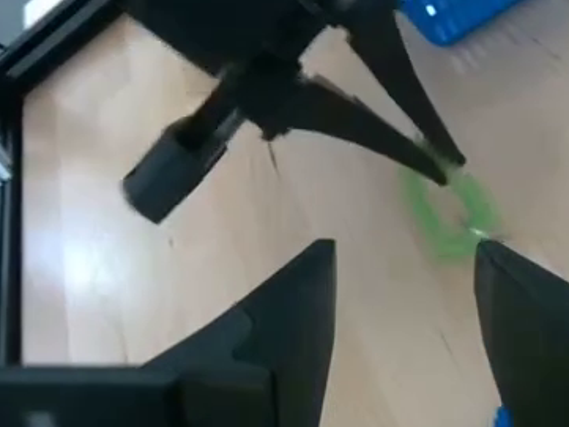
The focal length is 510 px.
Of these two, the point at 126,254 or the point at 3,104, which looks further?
the point at 3,104

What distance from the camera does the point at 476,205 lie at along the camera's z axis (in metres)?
0.25

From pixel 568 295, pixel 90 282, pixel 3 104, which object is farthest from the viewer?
pixel 3 104

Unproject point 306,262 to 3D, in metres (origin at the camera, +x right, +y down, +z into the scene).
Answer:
(0.004, 0.009, 0.092)

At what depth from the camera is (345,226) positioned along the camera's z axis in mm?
287

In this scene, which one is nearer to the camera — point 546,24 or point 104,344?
point 546,24

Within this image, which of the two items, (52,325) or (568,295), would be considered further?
(52,325)

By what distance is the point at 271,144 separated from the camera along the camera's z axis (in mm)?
350

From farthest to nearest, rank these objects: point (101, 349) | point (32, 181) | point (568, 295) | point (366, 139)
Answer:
point (32, 181) → point (101, 349) → point (366, 139) → point (568, 295)

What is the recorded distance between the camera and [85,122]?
1.679ft

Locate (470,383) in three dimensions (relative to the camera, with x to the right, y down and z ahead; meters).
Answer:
(0.080, 0.074, 0.215)

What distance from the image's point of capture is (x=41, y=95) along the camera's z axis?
1.961 ft

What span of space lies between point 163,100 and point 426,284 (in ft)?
0.98

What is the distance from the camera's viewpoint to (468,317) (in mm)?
226

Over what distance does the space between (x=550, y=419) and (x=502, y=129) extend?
211 millimetres

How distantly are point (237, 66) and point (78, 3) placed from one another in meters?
0.50

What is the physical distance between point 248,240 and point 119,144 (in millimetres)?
196

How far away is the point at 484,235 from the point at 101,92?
41.2 cm

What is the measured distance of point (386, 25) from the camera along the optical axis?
18.4 cm

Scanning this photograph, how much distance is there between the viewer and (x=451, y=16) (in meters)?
0.27

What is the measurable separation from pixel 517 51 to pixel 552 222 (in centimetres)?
10.7

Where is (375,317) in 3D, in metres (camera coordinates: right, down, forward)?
(0.046, 0.052, 0.254)

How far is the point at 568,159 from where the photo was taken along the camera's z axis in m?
0.23
